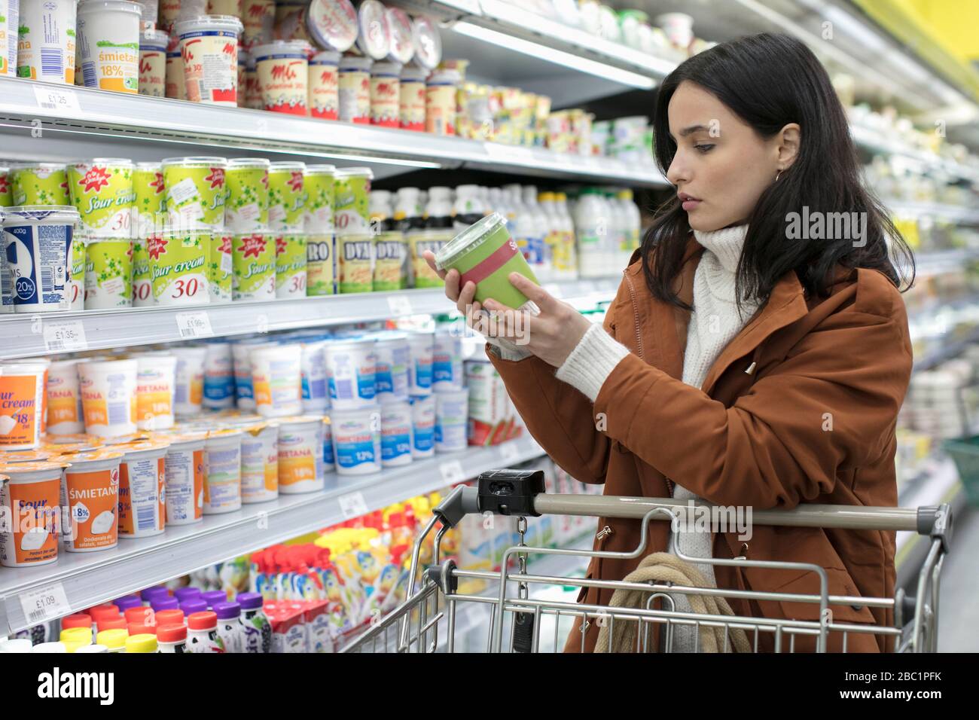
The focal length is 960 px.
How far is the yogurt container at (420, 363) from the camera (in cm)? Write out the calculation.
Opposite edges: (420, 332), (420, 395)
True size: about 16.6 cm
Size in pixels = 395 - 332 = 63 px
Depth = focal length * true size / size in pixels = 960 * 16.6 / 63 = 253.0 cm
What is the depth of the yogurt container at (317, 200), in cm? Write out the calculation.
Opposite edges: (319, 165), (319, 233)
True size: about 15.4 cm
Size in pixels = 233 - 165 = 68 px
Depth = focal length * true size / size in pixels = 960 * 15.4 / 68 = 217.4 cm
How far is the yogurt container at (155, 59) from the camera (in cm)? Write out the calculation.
Opposite edges: (154, 29), (150, 96)
True size: about 12.7 cm
Size in pixels = sqrt((154 - 150)^2 + (96 - 29)^2) = 67 px
Depth = focal length * true size / size in pixels = 960 * 12.7 / 67 = 182.0 cm
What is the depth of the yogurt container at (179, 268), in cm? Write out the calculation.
Opposite edges: (179, 231), (179, 305)
True size: about 13.9 cm
Size in pixels = 305 - 231 = 74 px
Depth = focal length * true size / size in pixels = 960 * 13.9 / 74 = 180.3 cm
